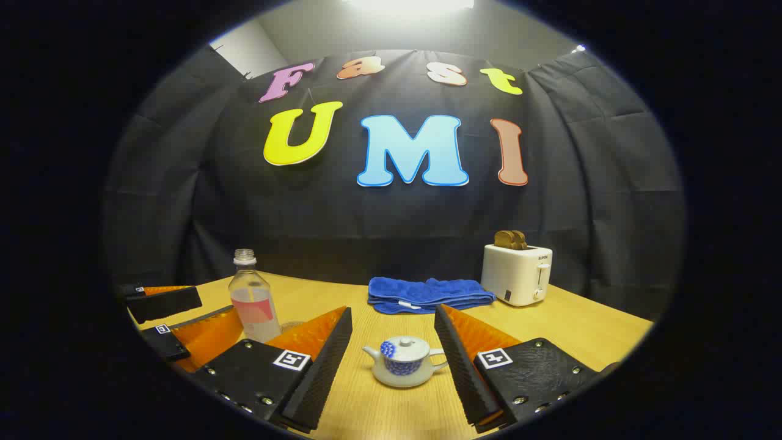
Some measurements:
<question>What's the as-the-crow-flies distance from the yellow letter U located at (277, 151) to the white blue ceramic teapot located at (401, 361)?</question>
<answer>It's about 0.826 m.</answer>
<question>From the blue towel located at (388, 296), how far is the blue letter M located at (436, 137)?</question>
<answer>I'd say 0.635 m.</answer>
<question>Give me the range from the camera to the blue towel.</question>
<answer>Depth: 0.472 m.</answer>
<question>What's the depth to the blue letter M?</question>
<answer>Maybe 0.656 m.</answer>
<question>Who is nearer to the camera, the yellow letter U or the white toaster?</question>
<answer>The white toaster.</answer>
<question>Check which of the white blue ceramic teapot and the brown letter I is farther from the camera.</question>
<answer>The brown letter I, by depth.</answer>
